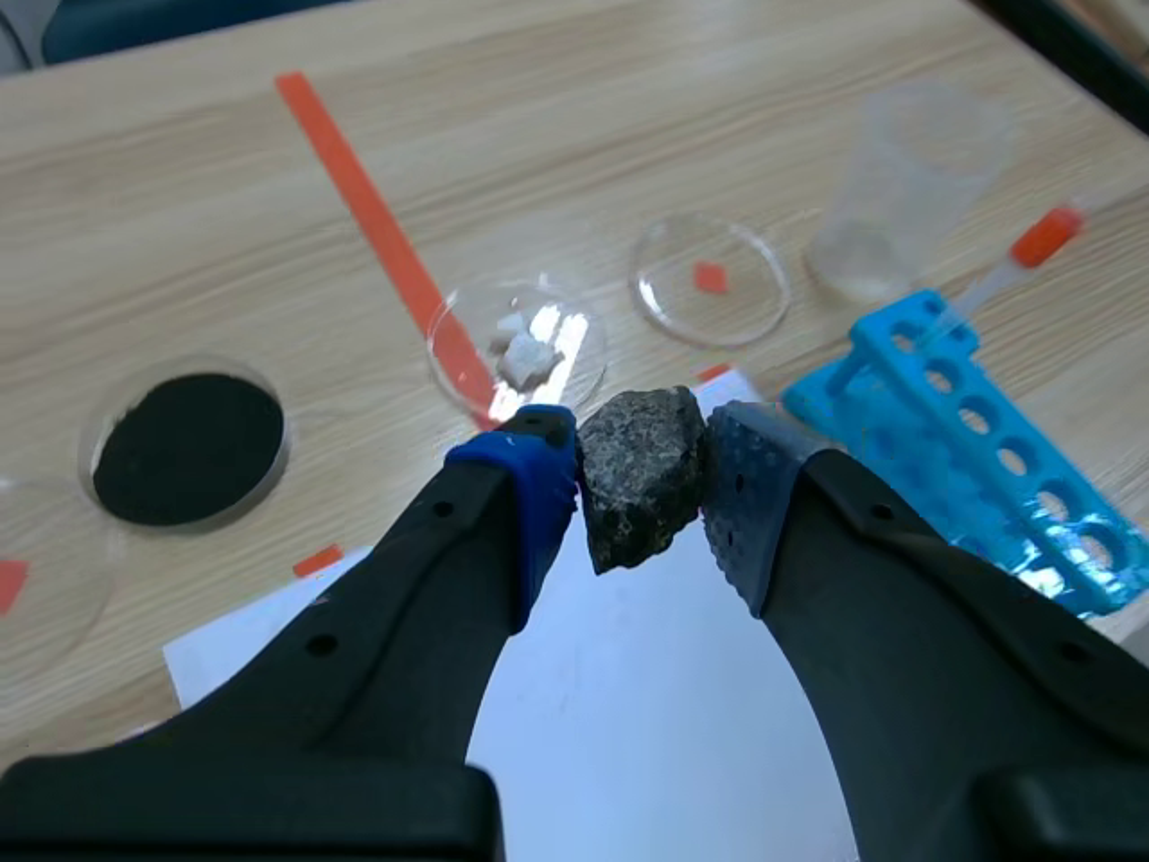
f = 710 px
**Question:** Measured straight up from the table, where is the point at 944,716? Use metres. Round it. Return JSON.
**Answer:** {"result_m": 0.22}

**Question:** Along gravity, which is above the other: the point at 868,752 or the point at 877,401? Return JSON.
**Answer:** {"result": "point at 868,752"}

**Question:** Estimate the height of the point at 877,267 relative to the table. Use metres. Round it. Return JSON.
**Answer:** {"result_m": 0.03}

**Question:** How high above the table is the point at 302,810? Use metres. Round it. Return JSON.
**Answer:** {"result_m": 0.25}

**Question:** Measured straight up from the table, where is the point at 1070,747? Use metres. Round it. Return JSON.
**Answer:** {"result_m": 0.24}

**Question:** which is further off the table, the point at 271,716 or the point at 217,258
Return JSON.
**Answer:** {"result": "point at 271,716"}

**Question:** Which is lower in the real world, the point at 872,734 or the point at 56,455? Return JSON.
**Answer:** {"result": "point at 56,455"}

